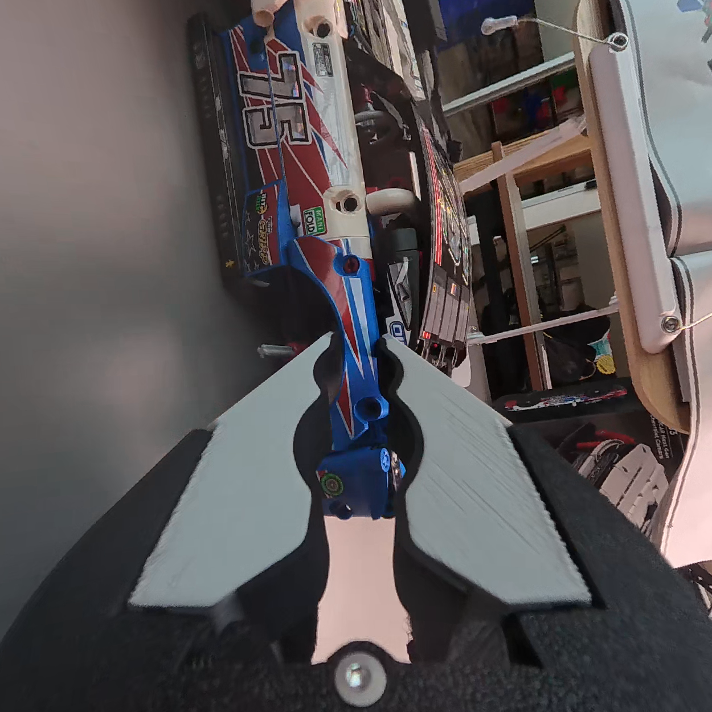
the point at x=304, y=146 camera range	6.1 inches
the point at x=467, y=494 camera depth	3.1 inches
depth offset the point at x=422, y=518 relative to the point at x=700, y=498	-9.8 inches
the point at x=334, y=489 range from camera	5.9 inches
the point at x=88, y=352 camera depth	4.5 inches
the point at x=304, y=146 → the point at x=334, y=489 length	4.5 inches
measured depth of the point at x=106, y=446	4.5 inches
